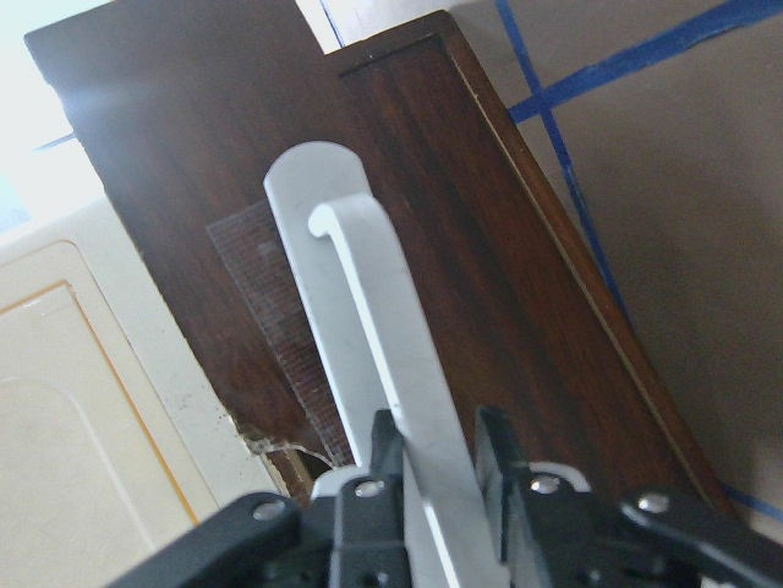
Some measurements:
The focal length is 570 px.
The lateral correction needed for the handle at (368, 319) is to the left.
